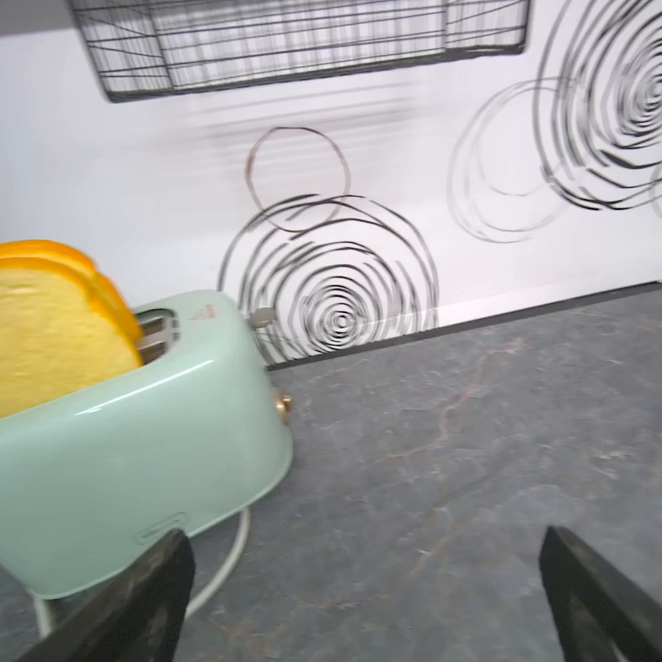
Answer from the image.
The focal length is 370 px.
| sideways alignment to the mint toaster at (97, 458) | left: 18.0 cm |
| end effector to the mint toaster at (97, 458) axial | 12.5 cm |
